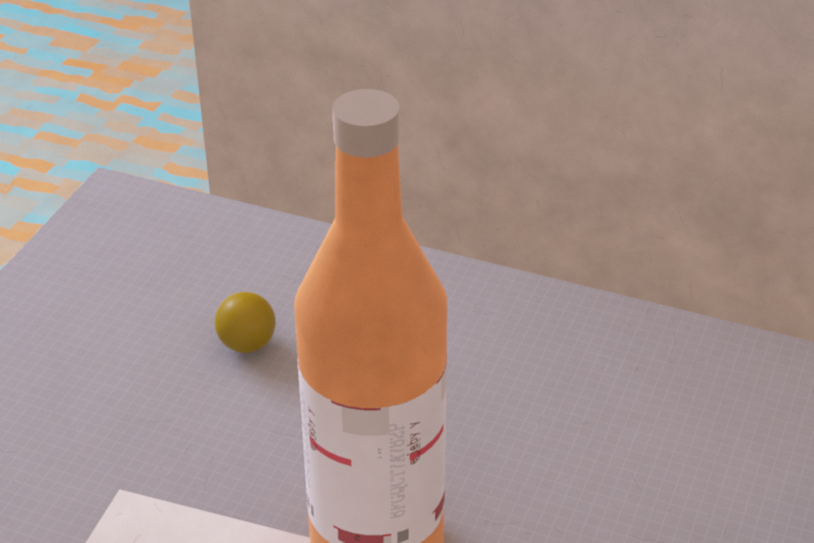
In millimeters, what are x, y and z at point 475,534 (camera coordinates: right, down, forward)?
(39, 152, 893)

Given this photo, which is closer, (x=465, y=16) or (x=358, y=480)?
(x=358, y=480)

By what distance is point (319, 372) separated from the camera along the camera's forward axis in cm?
75.8

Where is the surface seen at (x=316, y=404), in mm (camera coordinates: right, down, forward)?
(-45, 66, 775)

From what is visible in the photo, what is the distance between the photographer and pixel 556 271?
130.4 centimetres

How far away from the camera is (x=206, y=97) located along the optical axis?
1.336 m

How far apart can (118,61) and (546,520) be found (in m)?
2.046

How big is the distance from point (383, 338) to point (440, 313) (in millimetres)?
35

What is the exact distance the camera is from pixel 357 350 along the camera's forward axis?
737mm

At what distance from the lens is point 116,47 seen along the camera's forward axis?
111.20 inches

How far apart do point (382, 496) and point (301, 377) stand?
7.7cm

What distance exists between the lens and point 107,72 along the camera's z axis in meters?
2.757

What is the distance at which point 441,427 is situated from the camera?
0.802m

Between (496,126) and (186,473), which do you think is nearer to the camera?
(186,473)

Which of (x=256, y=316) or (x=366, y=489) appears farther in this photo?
(x=256, y=316)

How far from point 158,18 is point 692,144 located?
1895 mm

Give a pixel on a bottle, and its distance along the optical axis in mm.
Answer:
(371, 349), 737 mm

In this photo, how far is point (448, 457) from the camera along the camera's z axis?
0.941m
